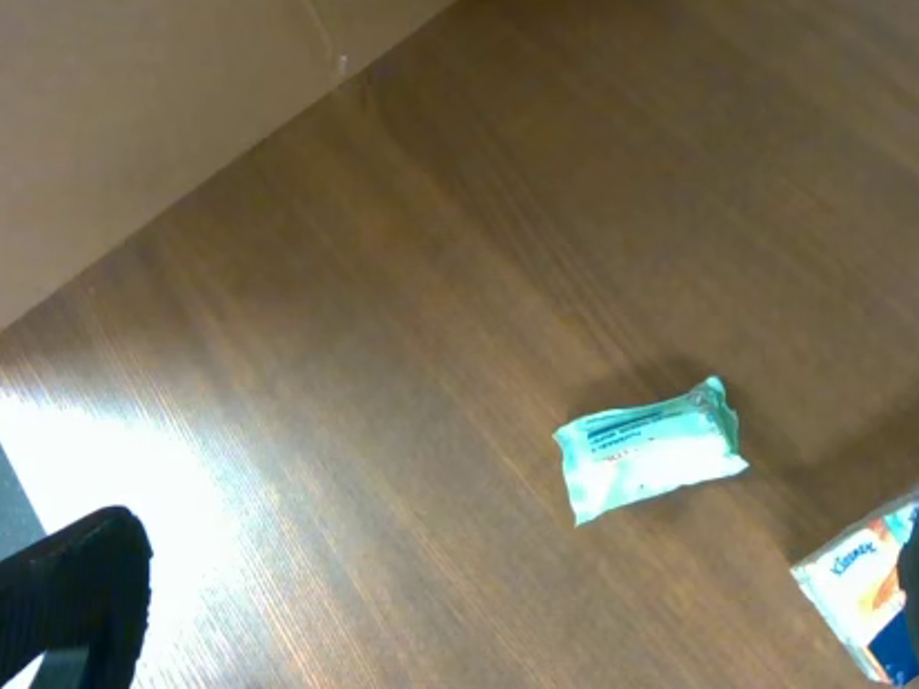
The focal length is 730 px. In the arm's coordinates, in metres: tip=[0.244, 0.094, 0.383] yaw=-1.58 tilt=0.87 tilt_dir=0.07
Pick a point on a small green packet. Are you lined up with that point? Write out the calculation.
Small green packet: at (644, 452)
Going straight down, the gripper lands at: (605, 594)
Offset right in the image ≈ 0.027 m
Offset up in the image ≈ 0.082 m
Image right, in the arm's axes = (cos(yaw), sin(yaw)) = (cos(-1.58), sin(-1.58)) = (-0.009, -1.000)
Image up, in the arm's axes = (-sin(yaw), cos(yaw)) = (1.000, -0.009)
Move = offset right · image right + offset up · image up = 0.027 · (-0.009, -1.000) + 0.082 · (1.000, -0.009) = (0.082, -0.028) m
Goal = tip + move = (0.244, 0.094) + (0.082, -0.028) = (0.326, 0.066) m
Length of the move = √(0.082² + (-0.028)²) = 0.087 m
Lined up (within 0.02 m)? 0.087 ≥ 0.02, so no
